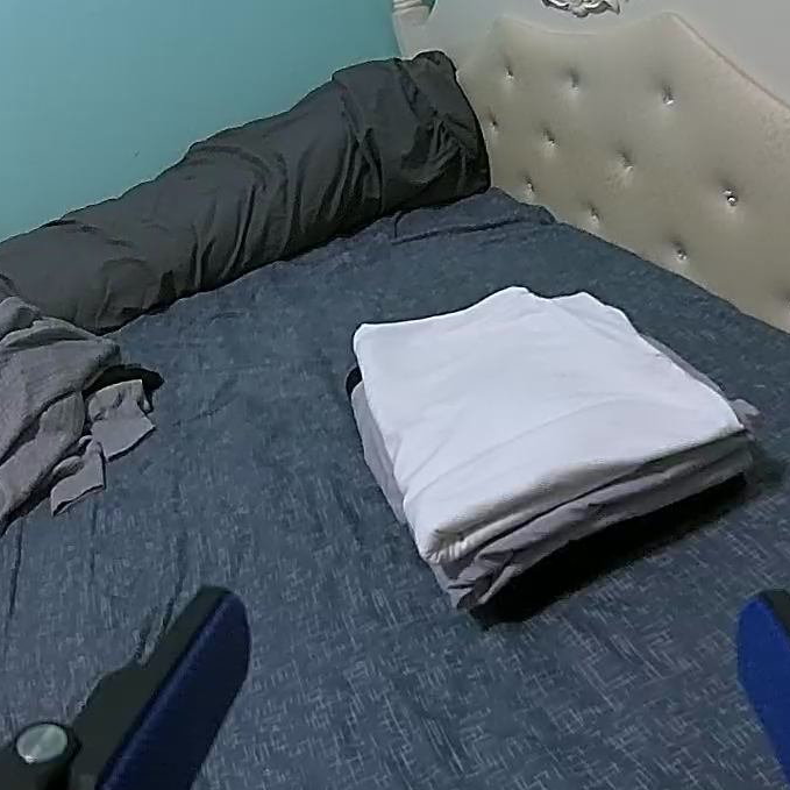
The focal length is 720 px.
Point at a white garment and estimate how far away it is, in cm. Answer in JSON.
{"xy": [510, 404], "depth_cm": 55.3}
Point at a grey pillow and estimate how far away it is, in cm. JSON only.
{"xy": [388, 136], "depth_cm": 115.2}
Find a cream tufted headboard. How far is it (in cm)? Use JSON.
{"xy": [691, 63], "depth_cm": 69.2}
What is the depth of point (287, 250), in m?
1.198
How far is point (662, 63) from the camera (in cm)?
73.2
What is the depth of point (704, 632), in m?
0.452
